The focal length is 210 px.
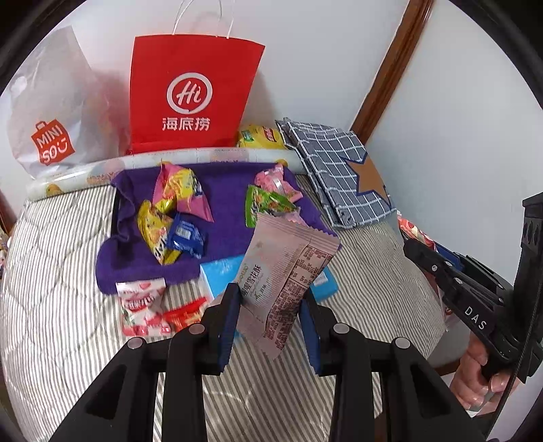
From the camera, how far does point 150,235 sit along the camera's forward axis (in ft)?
0.787

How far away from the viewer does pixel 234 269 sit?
0.225 meters

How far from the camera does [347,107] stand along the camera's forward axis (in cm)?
56.6

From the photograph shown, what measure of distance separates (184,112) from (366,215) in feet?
1.460

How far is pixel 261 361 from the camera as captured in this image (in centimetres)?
22.2

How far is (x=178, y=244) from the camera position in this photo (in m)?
0.253

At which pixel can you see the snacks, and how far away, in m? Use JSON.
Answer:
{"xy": [167, 220], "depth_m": 0.259}

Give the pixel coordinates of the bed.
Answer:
(51,272)

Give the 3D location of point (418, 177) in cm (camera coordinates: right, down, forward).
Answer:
(45.9, -18.0, 49.6)

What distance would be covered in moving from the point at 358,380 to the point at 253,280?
0.269 feet

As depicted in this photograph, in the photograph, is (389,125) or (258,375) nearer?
(258,375)

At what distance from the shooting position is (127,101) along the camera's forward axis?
30.9 cm

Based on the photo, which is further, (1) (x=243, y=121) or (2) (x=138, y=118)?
(1) (x=243, y=121)

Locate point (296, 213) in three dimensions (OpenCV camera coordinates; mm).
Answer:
(49, -39, 353)

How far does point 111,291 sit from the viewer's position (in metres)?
0.204

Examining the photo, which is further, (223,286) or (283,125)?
(283,125)

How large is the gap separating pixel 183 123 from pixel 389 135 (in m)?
0.622

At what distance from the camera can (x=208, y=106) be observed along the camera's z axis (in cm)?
32.9

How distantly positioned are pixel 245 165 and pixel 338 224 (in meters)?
0.222
